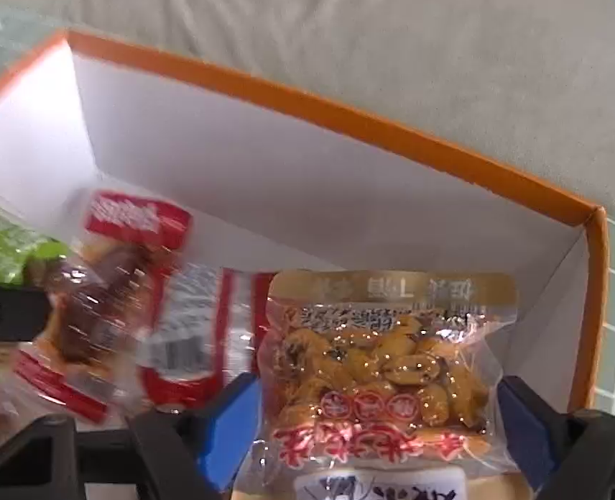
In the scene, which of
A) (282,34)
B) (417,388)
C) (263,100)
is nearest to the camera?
(417,388)

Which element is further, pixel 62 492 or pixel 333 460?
pixel 333 460

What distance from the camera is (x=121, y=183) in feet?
1.122

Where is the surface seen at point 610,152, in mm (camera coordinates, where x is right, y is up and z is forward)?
(271, 90, 427)

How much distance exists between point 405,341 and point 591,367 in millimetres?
71

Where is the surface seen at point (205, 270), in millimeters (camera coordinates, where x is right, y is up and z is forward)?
(-52, -10, 272)

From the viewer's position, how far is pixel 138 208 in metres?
0.309

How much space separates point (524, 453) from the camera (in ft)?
0.331

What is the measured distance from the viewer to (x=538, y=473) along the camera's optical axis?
3.59 inches

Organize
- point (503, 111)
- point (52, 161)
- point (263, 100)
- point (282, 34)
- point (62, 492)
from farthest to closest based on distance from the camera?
point (282, 34)
point (503, 111)
point (52, 161)
point (263, 100)
point (62, 492)

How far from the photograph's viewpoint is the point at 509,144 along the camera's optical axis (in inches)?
16.56

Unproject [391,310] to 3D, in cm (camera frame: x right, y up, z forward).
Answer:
(2.5, -1.8, 16.1)

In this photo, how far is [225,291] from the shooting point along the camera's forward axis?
0.257 meters

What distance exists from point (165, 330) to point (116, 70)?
14.0cm

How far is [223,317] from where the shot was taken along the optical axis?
0.239 m

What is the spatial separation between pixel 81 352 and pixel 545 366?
0.227 metres

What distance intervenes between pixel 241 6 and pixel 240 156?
29.4cm

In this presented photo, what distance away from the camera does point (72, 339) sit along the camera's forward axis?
262mm

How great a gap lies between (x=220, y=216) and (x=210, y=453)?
0.789ft

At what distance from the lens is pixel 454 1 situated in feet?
1.742

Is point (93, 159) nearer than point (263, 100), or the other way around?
point (263, 100)

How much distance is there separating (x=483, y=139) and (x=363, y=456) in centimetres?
35.3

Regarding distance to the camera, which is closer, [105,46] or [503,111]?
[105,46]
